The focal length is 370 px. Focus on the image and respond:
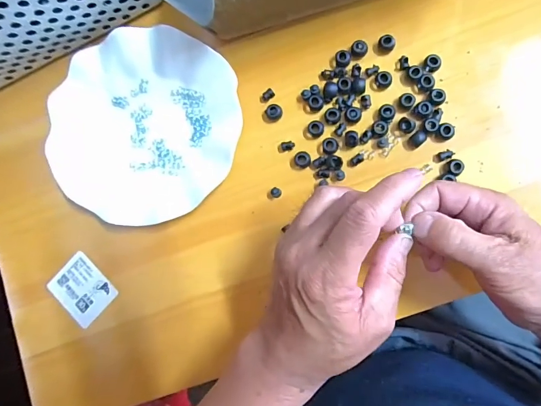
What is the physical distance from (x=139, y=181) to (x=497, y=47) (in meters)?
0.357

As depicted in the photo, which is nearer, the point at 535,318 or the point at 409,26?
the point at 535,318

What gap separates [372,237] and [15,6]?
1.090 ft

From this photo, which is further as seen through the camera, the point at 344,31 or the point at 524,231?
the point at 344,31

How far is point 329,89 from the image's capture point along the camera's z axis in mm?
331

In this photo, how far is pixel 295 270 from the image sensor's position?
0.708ft

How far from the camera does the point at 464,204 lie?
24.2cm

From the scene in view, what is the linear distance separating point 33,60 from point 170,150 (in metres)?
0.163

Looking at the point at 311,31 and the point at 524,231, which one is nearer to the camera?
the point at 524,231

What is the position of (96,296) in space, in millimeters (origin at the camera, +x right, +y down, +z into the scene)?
(-165, 89, 390)

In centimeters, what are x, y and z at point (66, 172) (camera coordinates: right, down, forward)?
(-18.8, -3.0, 37.5)

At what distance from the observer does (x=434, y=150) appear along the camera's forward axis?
1.050ft

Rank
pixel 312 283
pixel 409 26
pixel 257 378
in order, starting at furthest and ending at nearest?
pixel 409 26, pixel 257 378, pixel 312 283

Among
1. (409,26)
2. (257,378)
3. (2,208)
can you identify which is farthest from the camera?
(2,208)

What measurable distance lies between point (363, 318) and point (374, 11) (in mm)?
280

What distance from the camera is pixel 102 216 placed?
36.5cm

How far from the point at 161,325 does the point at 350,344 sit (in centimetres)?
21.6

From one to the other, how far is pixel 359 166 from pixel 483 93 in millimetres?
132

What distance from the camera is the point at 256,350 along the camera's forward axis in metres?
0.252

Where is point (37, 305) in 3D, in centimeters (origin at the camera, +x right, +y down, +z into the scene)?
(-22.3, 9.8, 40.0)

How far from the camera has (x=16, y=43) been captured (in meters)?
0.351

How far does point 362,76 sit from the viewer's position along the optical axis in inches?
13.06

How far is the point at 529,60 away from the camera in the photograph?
300 millimetres
